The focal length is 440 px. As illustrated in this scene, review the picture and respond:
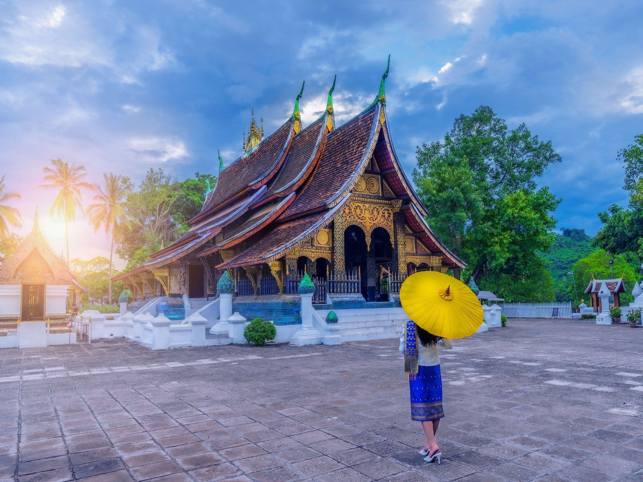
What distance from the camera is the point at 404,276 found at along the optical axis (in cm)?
1519

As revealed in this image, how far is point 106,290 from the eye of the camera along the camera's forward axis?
49.7 m

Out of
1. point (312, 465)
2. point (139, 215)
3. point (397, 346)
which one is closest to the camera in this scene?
point (312, 465)

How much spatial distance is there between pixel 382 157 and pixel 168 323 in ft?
28.4

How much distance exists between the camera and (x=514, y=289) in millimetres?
32922

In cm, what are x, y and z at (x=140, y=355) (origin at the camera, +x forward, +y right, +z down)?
(1014, -417, 263)

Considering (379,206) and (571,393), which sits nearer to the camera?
(571,393)

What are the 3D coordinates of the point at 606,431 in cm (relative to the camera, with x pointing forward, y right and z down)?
(393, 258, 173)

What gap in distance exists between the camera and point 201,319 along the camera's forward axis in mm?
11602

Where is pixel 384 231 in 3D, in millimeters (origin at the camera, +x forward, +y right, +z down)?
(16831, 2427, -371)

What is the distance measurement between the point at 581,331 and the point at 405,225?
730 centimetres

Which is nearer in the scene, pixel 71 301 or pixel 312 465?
pixel 312 465

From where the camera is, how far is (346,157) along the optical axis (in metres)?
15.0

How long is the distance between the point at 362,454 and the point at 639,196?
27010 mm

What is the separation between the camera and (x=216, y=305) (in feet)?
51.5

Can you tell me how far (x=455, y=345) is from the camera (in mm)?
11163

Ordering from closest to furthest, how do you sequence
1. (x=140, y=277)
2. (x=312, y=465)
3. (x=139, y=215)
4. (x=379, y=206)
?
(x=312, y=465) < (x=379, y=206) < (x=140, y=277) < (x=139, y=215)

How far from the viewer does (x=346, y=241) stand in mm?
17598

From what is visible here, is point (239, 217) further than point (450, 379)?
Yes

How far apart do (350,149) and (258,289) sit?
5710mm

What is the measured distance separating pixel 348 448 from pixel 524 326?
17892 millimetres

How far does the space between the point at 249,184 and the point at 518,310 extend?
70.3ft

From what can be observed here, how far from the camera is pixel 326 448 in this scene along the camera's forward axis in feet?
12.0
